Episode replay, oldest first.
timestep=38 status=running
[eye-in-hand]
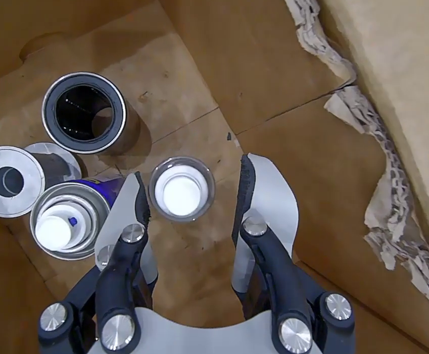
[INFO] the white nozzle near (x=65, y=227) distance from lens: 11 cm
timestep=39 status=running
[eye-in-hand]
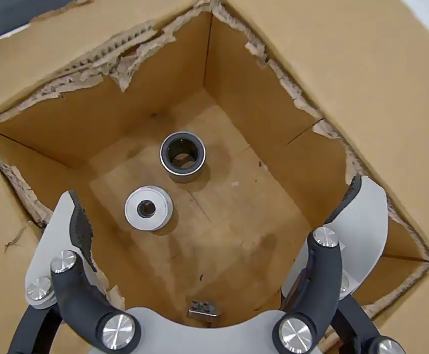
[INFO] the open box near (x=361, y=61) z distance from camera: 20 cm
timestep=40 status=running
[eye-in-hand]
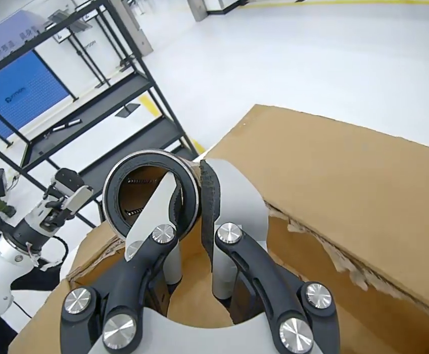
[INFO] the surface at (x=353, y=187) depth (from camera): 22 cm
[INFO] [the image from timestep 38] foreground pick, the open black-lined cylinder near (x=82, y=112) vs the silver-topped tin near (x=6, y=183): the silver-topped tin
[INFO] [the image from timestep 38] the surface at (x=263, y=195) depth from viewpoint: 10 cm
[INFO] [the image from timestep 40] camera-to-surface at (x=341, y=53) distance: 190 cm
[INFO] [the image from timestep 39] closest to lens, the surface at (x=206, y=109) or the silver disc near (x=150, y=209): the silver disc near (x=150, y=209)
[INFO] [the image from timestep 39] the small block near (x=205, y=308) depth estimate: 30 cm
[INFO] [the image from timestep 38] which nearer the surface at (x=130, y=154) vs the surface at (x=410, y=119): the surface at (x=410, y=119)
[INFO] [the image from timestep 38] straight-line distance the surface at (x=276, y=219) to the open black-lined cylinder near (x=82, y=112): 17 cm
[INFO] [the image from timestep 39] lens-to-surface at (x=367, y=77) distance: 20 cm
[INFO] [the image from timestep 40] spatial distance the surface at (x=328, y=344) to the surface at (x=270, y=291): 2 cm
